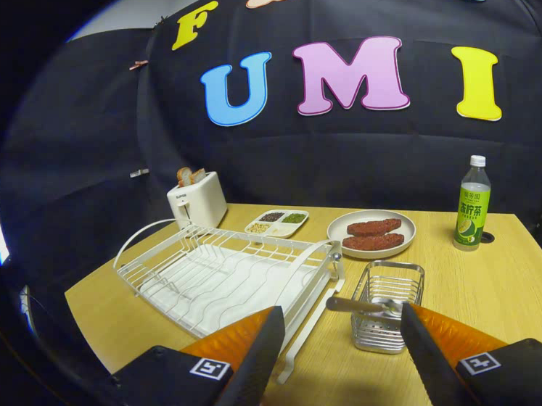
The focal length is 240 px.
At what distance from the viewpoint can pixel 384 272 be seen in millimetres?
353

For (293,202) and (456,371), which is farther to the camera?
(293,202)

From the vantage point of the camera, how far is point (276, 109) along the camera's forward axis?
0.73 metres

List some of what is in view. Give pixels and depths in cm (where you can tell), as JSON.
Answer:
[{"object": "basket", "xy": [387, 303]}, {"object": "desk", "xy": [512, 286], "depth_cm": 20.3}]

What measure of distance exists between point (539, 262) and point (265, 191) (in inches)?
33.43

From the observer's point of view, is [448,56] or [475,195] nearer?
[475,195]

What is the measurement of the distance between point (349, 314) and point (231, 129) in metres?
0.78

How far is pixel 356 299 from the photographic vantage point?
252 mm

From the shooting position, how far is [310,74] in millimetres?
641

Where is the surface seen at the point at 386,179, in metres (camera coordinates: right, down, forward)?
(0.341, -0.086, 0.650)

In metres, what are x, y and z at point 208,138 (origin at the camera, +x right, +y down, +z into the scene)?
(-0.262, -0.290, 0.898)

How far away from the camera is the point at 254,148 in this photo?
82.4cm

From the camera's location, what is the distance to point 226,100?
80.5 cm

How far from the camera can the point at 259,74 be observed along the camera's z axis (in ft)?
2.35

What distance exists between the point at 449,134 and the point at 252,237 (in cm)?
62.0

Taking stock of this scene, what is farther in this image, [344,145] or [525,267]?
[344,145]

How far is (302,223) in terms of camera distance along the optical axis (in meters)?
0.63

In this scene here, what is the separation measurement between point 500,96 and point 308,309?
0.83 meters
